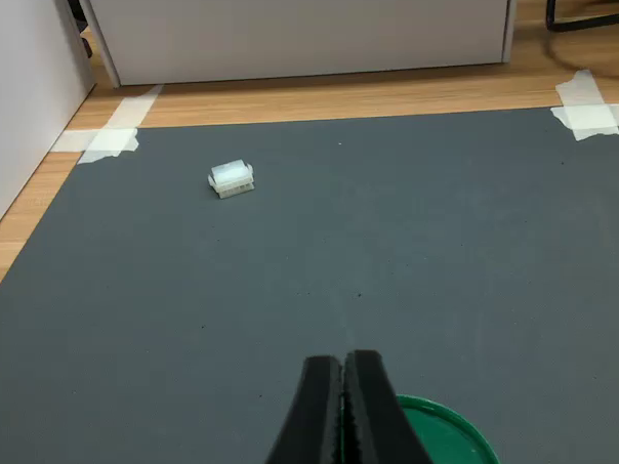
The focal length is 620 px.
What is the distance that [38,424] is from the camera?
30.9 cm

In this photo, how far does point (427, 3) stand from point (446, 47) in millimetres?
41

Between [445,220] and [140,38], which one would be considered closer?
[445,220]

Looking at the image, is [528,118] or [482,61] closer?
[528,118]

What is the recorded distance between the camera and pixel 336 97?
51.0 centimetres

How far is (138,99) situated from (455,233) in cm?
31.8

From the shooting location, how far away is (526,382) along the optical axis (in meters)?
0.292

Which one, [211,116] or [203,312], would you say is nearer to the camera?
[203,312]

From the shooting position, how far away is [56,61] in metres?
0.518

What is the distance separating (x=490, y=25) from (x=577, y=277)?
0.250 metres

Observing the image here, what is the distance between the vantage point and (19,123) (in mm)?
466

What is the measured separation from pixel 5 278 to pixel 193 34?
0.837ft

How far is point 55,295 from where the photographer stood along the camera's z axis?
37.6cm

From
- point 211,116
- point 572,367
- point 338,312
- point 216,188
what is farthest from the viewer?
point 211,116

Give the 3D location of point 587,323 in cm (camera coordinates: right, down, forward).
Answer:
(13.9, 4.6, 31.3)

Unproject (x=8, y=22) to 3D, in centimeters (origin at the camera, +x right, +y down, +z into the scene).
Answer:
(-21.7, -15.2, 45.5)

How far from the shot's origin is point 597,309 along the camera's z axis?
318mm

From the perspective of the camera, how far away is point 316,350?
320mm

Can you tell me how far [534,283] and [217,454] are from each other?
186 mm

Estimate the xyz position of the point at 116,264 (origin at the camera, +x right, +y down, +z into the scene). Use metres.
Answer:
(-0.120, 0.020, 0.389)

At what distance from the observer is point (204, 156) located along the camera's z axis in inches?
18.46

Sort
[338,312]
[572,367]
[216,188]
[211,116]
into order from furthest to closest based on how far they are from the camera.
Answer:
1. [211,116]
2. [216,188]
3. [338,312]
4. [572,367]

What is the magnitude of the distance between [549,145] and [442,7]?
5.83 inches
